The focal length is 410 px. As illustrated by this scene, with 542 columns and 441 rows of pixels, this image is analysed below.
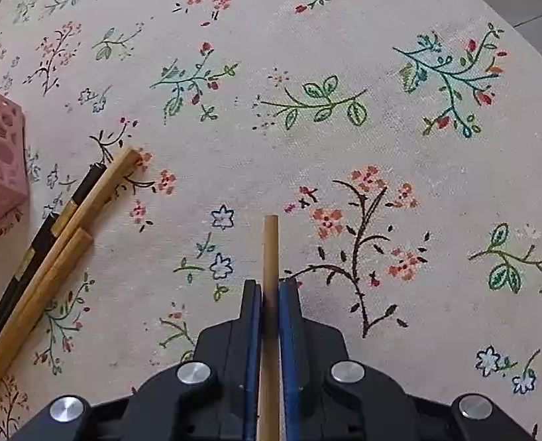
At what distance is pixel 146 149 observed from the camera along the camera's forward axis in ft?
0.578

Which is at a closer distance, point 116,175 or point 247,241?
point 247,241

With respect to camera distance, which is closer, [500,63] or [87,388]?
[500,63]

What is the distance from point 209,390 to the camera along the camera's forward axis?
7.6 centimetres

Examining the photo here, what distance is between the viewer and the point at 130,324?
6.23 inches

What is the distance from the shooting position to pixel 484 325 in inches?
4.61

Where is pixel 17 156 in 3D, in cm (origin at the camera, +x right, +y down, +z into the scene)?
(-14.5, -3.5, 20.0)

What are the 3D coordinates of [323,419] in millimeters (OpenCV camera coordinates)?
(10, 38, 71)

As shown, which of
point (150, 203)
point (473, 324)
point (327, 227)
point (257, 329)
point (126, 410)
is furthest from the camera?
point (150, 203)

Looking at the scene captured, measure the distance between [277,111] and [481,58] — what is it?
85mm

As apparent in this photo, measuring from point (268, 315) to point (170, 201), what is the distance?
2.70 inches

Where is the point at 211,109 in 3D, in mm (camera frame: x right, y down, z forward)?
(-26, -47, 169)

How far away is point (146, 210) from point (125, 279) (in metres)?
0.031

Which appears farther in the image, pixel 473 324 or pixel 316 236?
pixel 316 236

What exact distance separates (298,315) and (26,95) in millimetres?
230

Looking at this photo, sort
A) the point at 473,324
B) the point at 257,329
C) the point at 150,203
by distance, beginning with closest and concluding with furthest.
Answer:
the point at 257,329 → the point at 473,324 → the point at 150,203

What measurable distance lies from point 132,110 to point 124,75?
0.025 metres

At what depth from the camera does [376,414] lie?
0.068m

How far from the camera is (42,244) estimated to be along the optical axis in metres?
0.178

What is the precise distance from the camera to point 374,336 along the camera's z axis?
0.128 metres

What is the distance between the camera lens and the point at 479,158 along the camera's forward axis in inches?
5.07

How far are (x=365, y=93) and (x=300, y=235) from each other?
0.059 metres

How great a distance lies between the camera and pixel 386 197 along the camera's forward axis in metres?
0.137
